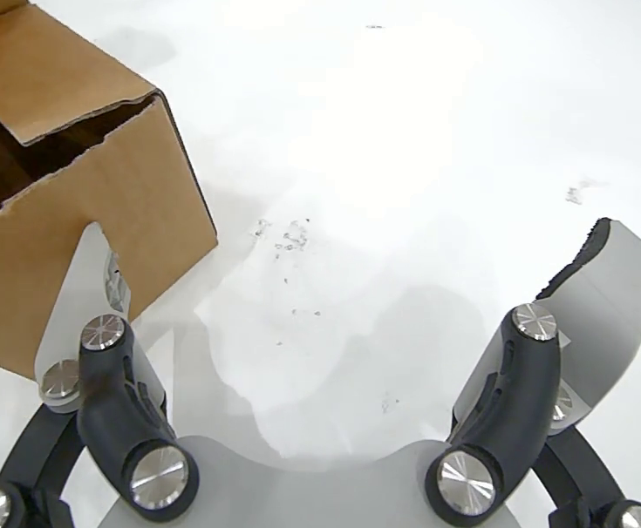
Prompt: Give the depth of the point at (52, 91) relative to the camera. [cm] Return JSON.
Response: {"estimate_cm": 11.3}

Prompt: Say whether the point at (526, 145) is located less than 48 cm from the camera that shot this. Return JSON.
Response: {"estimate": true}

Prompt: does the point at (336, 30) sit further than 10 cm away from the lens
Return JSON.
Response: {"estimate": true}

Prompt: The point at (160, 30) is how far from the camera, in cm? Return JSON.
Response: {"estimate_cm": 25.6}

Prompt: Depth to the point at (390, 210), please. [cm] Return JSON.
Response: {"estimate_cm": 18.9}

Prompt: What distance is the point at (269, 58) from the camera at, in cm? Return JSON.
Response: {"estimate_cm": 24.0}

